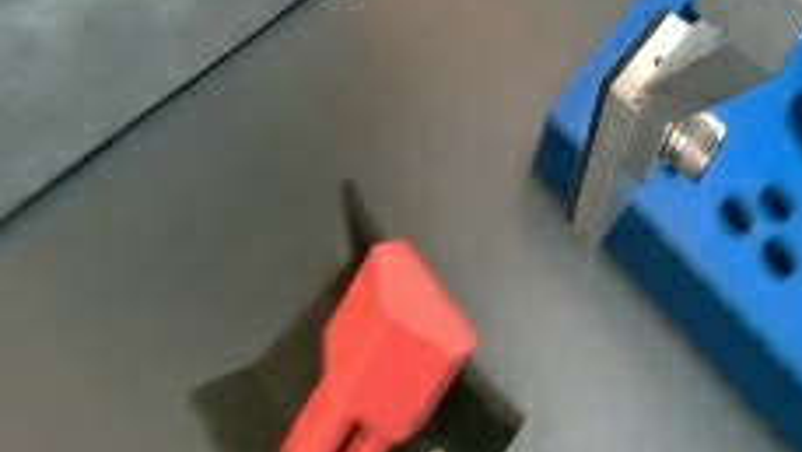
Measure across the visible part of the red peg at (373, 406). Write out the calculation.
Physical size: about 4.4 cm
Endpoints: (323, 373), (413, 433)
Size in pixels = sqrt((413 - 323)^2 + (433 - 373)^2) = 108 px
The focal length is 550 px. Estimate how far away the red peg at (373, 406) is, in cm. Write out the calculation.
Distance = focal length * physical size / size in pixels = 550 * 4.4 / 108 = 22.4 cm
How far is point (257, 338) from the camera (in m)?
0.313
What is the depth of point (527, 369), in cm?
31.5
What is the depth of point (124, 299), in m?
0.317
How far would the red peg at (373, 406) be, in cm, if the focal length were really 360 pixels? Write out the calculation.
Distance = focal length * physical size / size in pixels = 360 * 4.4 / 108 = 14.7 cm
